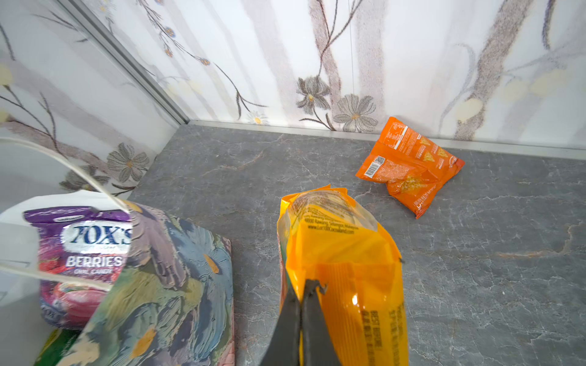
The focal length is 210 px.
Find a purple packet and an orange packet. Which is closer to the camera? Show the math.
Purple packet: at (84, 243), depth ≈ 23.1 cm
Orange packet: at (407, 163), depth ≈ 36.5 cm
Depths: 23.1 < 36.5
Closer to the camera: purple packet
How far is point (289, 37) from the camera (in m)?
0.384
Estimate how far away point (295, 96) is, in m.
0.487
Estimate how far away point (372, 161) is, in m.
0.395
